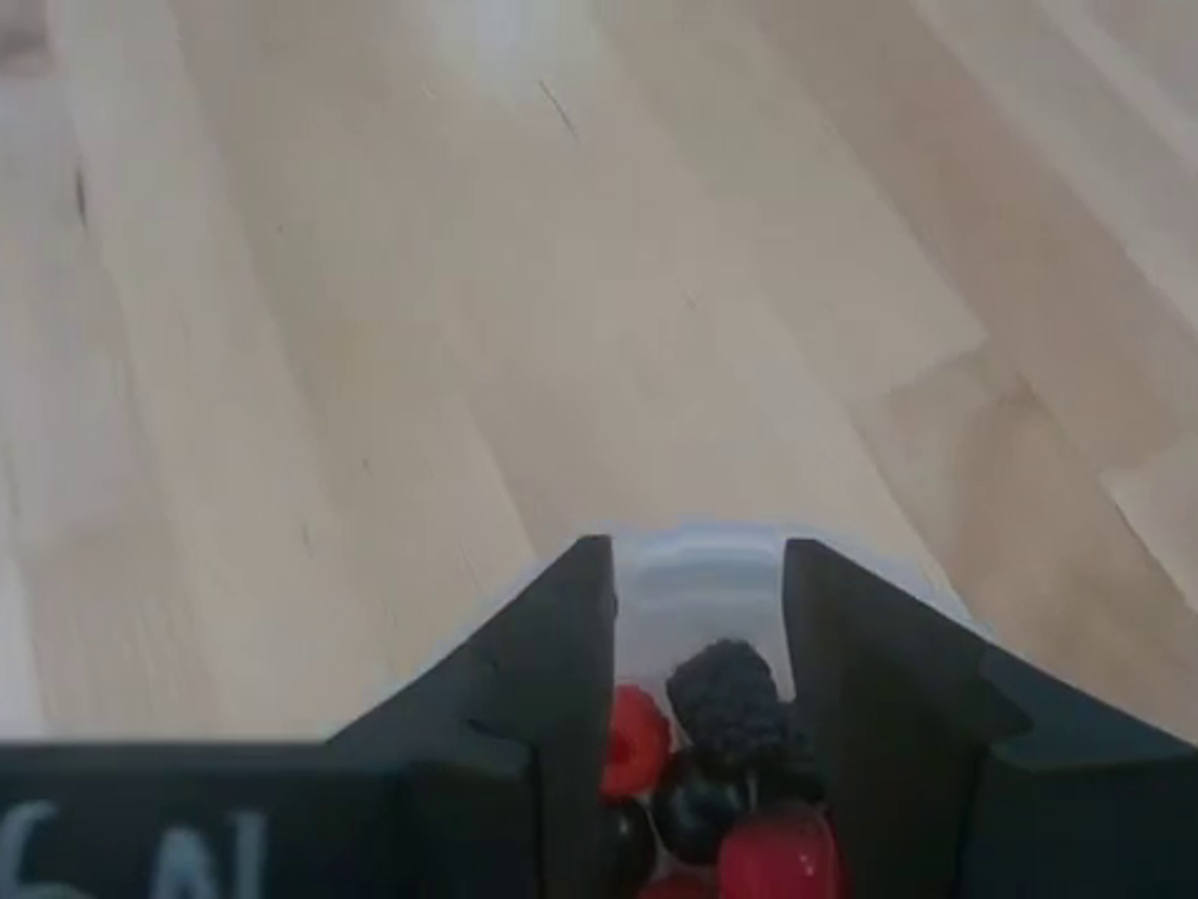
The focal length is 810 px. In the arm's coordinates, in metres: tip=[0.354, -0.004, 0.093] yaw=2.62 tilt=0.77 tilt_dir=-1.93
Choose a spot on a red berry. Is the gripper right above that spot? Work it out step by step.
Red berry: at (640, 725)
Going straight down, the gripper lands at: (739, 658)
Error right in the image ≈ -0.023 m
Error up in the image ≈ -0.013 m
Image right, in the arm's axes = (cos(yaw), sin(yaw)) = (cos(2.62), sin(2.62)) = (-0.867, 0.498)
Image up, in the arm's axes = (-sin(yaw), cos(yaw)) = (-0.498, -0.867)
Move = error right · image right + error up · image up = -0.023 · (-0.867, 0.498) + (-0.013) · (-0.498, -0.867) = (0.026, 0.000) m
New position = tip + move = (0.354, -0.004) + (0.026, 0.000) = (0.380, -0.004) m
Length of the move = √(0.026² + 0.000²) = 0.026 m
Lined up (within 0.02 m)? 0.026 ≥ 0.02, so no
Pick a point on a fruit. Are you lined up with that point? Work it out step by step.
Fruit: at (700, 795)
Going straight down, the gripper lands at: (739, 658)
Error right in the image ≈ -0.010 m
Error up in the image ≈ -0.027 m
Image right, in the arm's axes = (cos(yaw), sin(yaw)) = (cos(2.62), sin(2.62)) = (-0.867, 0.498)
Image up, in the arm's axes = (-sin(yaw), cos(yaw)) = (-0.498, -0.867)
Move = error right · image right + error up · image up = -0.010 · (-0.867, 0.498) + (-0.027) · (-0.498, -0.867) = (0.022, 0.018) m
New position = tip + move = (0.354, -0.004) + (0.022, 0.018) = (0.376, 0.014) m
Length of the move = √(0.022² + 0.018²) = 0.028 m
Lined up (within 0.02 m)? 0.028 ≥ 0.02, so no
